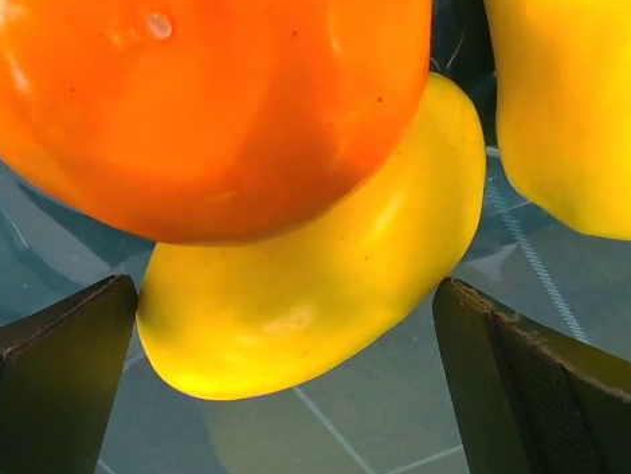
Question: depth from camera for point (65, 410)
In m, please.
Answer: Roughly 0.103 m.

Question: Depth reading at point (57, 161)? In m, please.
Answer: Roughly 0.085 m.

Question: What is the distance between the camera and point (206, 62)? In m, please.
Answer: Roughly 0.079 m.

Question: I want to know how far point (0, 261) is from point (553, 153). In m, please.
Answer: Roughly 0.198 m.

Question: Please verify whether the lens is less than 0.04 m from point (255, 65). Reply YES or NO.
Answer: NO.

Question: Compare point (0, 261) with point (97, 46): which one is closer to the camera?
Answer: Point (97, 46).

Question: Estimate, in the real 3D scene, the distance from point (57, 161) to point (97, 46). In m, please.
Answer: Roughly 0.021 m.

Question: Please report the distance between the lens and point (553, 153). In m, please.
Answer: Roughly 0.117 m.

